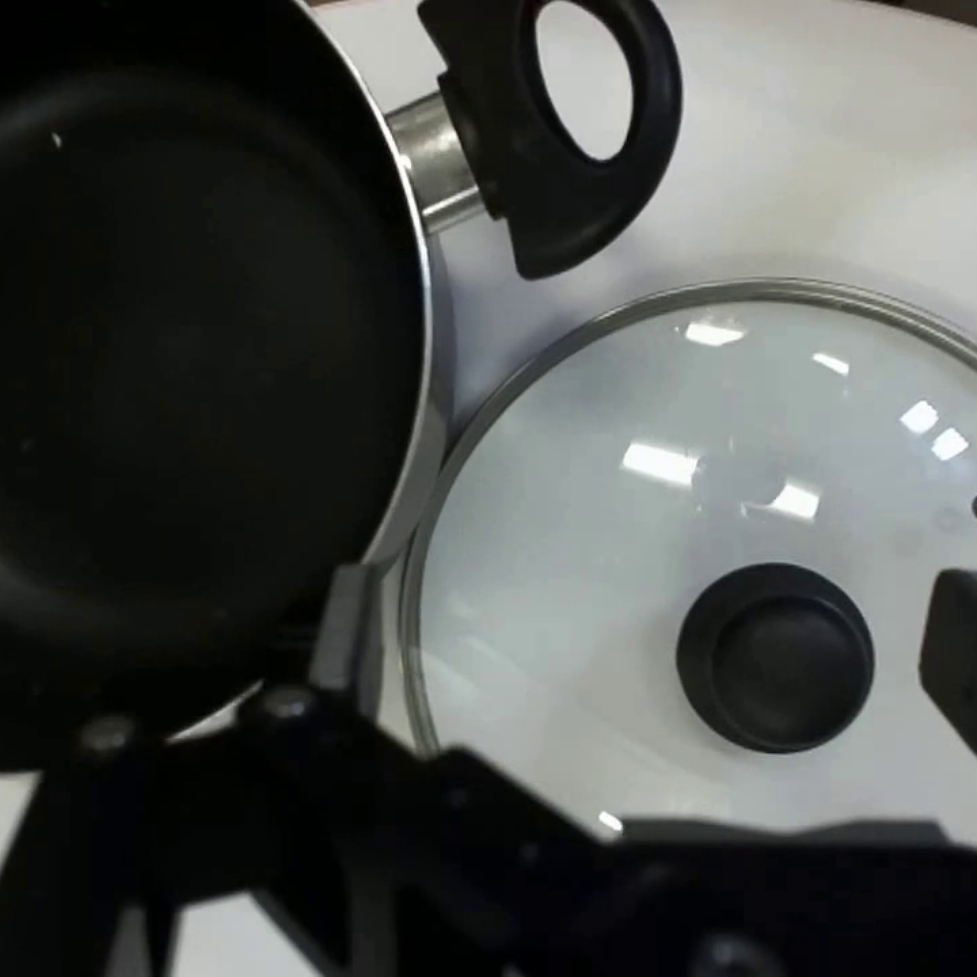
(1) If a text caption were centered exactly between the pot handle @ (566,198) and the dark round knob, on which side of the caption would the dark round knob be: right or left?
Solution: Right
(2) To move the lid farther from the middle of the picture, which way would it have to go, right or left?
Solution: Right
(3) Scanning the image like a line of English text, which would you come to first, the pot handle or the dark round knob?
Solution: The pot handle
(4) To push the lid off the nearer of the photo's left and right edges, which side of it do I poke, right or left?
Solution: Left
